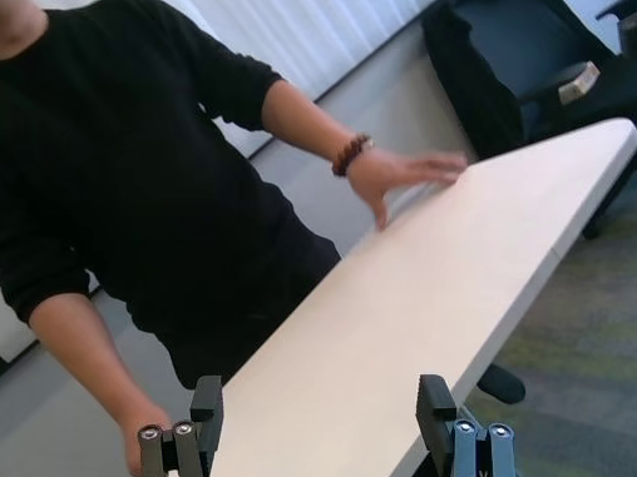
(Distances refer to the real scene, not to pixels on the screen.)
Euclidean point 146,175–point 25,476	88 centimeters.
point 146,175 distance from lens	77 centimeters.
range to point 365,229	167 centimeters.
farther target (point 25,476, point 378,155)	Point 25,476.
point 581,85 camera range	160 centimeters.
